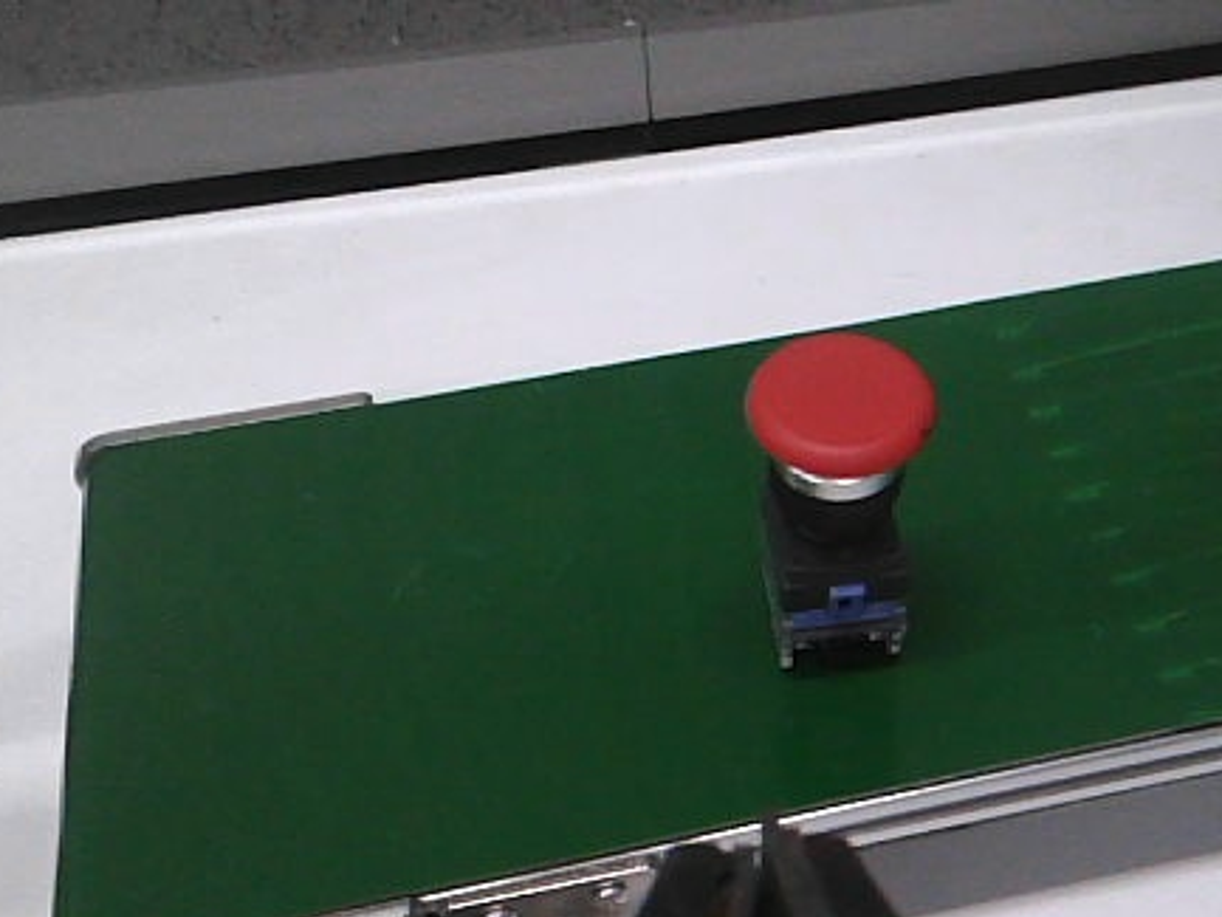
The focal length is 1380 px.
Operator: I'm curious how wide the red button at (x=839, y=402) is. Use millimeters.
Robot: Around 37 mm, I'd say.
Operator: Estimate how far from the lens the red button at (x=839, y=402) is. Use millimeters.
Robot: Close to 272 mm.
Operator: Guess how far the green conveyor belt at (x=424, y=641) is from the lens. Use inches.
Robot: 13.3 in or so.
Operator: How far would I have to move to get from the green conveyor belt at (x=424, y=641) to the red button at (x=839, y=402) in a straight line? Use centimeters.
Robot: The distance is about 12.6 cm.
